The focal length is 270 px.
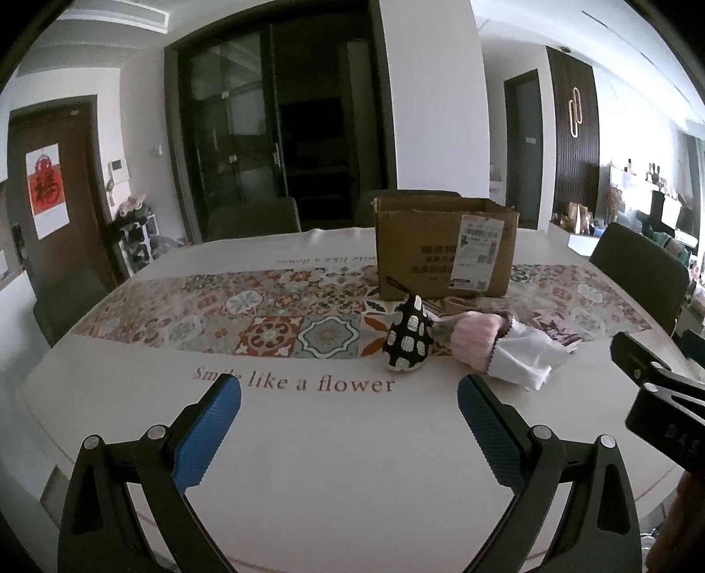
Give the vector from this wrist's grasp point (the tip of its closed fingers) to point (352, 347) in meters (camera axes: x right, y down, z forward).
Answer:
(0.004, 0.030, 0.236)

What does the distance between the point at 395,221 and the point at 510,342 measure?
233 millimetres

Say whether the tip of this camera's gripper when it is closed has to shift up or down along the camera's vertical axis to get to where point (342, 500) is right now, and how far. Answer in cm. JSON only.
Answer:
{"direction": "down", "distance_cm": 14.0}

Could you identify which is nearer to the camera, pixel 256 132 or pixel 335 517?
pixel 335 517

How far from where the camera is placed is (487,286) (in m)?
0.42

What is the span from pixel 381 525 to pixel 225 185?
81.22 inches

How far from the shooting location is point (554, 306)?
0.39 metres

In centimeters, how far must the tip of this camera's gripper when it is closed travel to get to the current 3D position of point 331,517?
15.6

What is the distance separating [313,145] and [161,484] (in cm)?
187.8

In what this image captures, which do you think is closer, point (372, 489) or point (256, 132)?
point (372, 489)

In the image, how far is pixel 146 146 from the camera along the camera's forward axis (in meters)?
1.41

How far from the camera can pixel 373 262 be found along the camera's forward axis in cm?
61.1

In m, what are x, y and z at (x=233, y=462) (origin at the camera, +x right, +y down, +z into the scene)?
(-0.118, 0.165, 0.221)

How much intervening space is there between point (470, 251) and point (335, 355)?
0.26m

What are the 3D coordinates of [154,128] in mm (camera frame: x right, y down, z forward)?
(-1476, -1297, 1343)

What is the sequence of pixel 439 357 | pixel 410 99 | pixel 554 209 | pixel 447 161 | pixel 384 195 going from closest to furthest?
pixel 439 357, pixel 384 195, pixel 410 99, pixel 447 161, pixel 554 209

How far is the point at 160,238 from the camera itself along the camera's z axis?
1692 millimetres

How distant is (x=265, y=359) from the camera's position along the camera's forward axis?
356 millimetres

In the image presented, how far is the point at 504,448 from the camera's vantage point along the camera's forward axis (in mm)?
66

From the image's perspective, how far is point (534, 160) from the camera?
2.32m

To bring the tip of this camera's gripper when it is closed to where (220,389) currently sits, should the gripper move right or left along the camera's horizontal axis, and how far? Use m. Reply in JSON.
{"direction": "left", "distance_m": 0.048}

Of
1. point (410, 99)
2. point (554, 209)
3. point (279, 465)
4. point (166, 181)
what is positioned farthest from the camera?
point (554, 209)

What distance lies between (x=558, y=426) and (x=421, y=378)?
0.18 meters

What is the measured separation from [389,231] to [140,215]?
2.12 metres

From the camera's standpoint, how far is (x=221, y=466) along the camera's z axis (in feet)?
0.71

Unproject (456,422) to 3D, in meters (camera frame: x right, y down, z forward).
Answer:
(0.112, 0.127, 0.246)

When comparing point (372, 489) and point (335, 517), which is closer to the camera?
point (335, 517)
